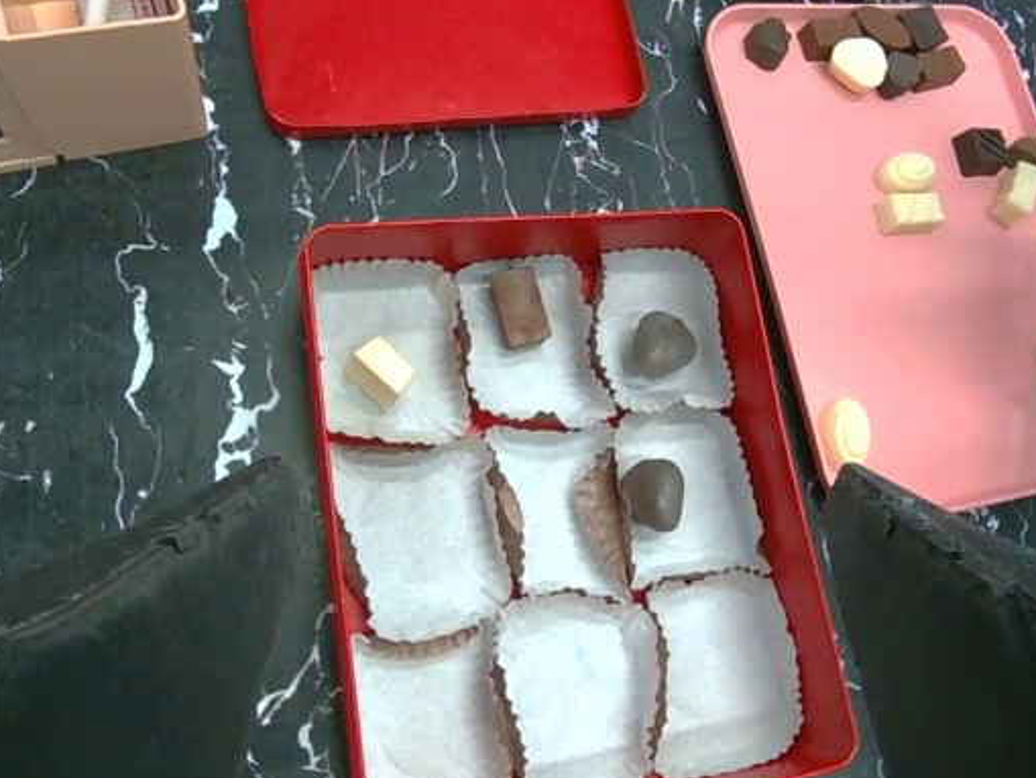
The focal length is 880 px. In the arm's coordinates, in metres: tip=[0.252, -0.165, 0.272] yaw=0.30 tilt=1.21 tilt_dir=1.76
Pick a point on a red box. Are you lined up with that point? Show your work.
Red box: at (448, 241)
Where the gripper would land if lowered vertically: (405, 590)
Error right in the picture ≈ 0.006 m
Error up in the picture ≈ 0.148 m
Picture right, in the arm's axes = (cos(yaw), sin(yaw)) = (cos(0.30), sin(0.30)) = (0.955, 0.296)
Picture up, in the arm's axes = (-sin(yaw), cos(yaw)) = (-0.296, 0.955)
Move = error right × picture right + error up × picture up = 0.006 × (0.955, 0.296) + 0.148 × (-0.296, 0.955) = (-0.038, 0.143) m
New position = tip + move = (0.252, -0.165) + (-0.038, 0.143) = (0.214, -0.022) m
Distance to move = √((-0.038)² + 0.143²) = 0.148 m
Lined up (within 0.02 m)? 0.148 ≥ 0.02, so no
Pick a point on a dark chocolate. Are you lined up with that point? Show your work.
Dark chocolate: at (652, 485)
Where the gripper would land if lowered vertically: (405, 590)
Error right in the picture ≈ 0.106 m
Error up in the picture ≈ 0.047 m
Picture right, in the arm's axes = (cos(yaw), sin(yaw)) = (cos(0.30), sin(0.30)) = (0.955, 0.296)
Picture up, in the arm's axes = (-sin(yaw), cos(yaw)) = (-0.296, 0.955)
Move = error right × picture right + error up × picture up = 0.106 × (0.955, 0.296) + 0.047 × (-0.296, 0.955) = (0.087, 0.076) m
New position = tip + move = (0.252, -0.165) + (0.087, 0.076) = (0.339, -0.089) m
Distance to move = √(0.087² + 0.076²) = 0.116 m
Lined up (within 0.02 m)? 0.116 ≥ 0.02, so no
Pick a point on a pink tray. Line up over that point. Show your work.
Pink tray: at (923, 316)
Where the gripper would land if lowered vertically: (405, 590)
Error right in the picture ≈ 0.280 m
Error up in the picture ≈ 0.156 m
Picture right, in the arm's axes = (cos(yaw), sin(yaw)) = (cos(0.30), sin(0.30)) = (0.955, 0.296)
Picture up, in the arm's axes = (-sin(yaw), cos(yaw)) = (-0.296, 0.955)
Move = error right × picture right + error up × picture up = 0.280 × (0.955, 0.296) + 0.156 × (-0.296, 0.955) = (0.221, 0.232) m
New position = tip + move = (0.252, -0.165) + (0.221, 0.232) = (0.473, 0.067) m
Distance to move = √(0.221² + 0.232²) = 0.320 m
Lined up before the move (within 0.02 m)? 0.320 ≥ 0.02, so no
